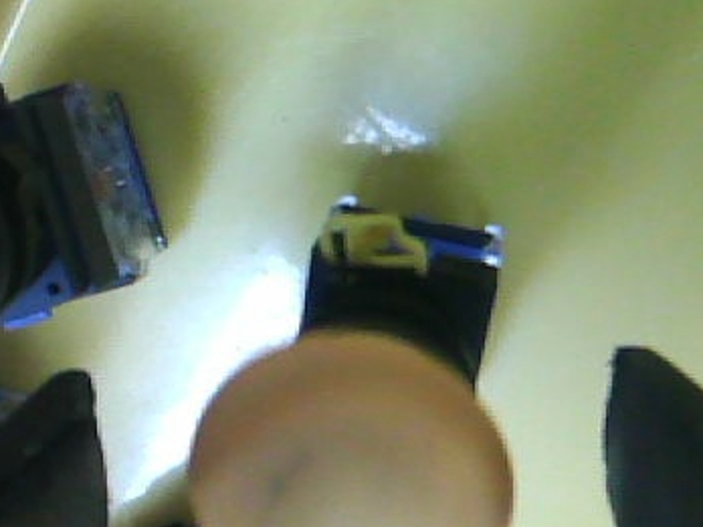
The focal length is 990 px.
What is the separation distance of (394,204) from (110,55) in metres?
0.061

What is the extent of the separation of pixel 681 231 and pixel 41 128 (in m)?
0.110

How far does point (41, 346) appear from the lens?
0.198 metres

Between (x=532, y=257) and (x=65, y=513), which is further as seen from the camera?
(x=532, y=257)

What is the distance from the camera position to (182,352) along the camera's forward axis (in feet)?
0.635

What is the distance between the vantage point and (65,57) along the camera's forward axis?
18.6cm

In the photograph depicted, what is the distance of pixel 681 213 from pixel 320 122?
0.067 meters

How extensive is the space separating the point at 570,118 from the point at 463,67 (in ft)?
0.069

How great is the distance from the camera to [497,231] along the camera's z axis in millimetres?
180

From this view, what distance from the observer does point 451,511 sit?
0.397 feet

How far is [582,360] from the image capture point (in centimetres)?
18.2

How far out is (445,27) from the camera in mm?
174

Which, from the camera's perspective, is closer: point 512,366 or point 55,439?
point 55,439

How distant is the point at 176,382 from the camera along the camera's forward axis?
19.5 cm

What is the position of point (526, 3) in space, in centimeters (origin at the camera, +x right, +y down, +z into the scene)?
(3.1, -4.6, 17.1)

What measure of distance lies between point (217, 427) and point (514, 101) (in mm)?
83

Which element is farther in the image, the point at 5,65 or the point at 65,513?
the point at 5,65

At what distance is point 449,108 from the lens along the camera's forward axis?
17.7 centimetres

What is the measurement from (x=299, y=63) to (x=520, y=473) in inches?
3.38

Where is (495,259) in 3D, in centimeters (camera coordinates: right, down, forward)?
(2.5, -0.1, 17.4)

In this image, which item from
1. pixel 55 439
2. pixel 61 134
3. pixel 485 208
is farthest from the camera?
pixel 485 208

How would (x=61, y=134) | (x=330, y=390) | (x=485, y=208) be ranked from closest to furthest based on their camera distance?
(x=330, y=390)
(x=61, y=134)
(x=485, y=208)

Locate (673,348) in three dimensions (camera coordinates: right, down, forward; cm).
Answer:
(5.8, 1.5, 17.9)
